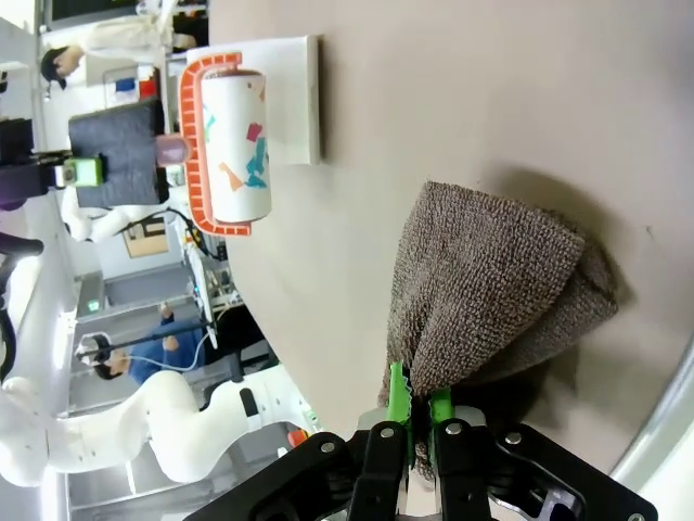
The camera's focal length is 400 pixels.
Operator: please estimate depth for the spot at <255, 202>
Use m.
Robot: 0.267 m
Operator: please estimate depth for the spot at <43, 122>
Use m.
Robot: 3.352 m
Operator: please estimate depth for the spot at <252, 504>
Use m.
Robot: 0.076 m
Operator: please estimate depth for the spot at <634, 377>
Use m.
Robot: 0.117 m
